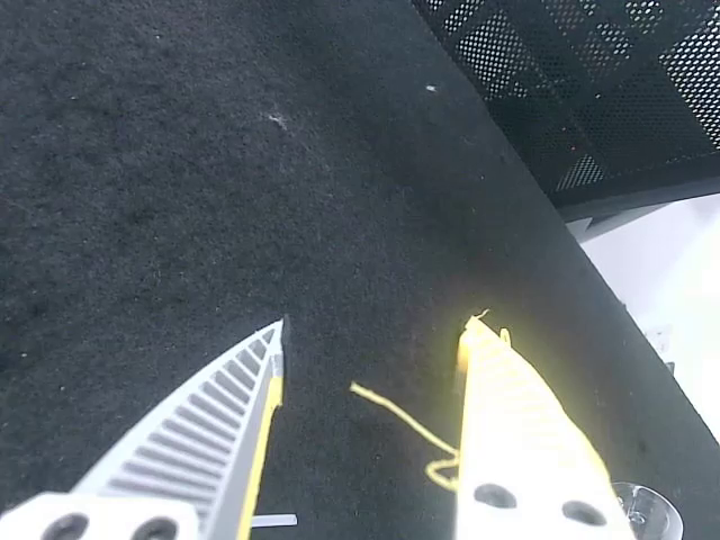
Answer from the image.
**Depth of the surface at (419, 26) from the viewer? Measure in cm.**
Around 40.1 centimetres

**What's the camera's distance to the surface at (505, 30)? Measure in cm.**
Around 41.8 centimetres

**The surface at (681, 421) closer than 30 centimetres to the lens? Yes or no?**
No

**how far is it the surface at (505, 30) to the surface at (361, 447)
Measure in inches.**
Around 14.1 inches

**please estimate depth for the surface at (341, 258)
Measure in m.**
Around 0.248 metres

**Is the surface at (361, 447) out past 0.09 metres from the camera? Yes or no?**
Yes

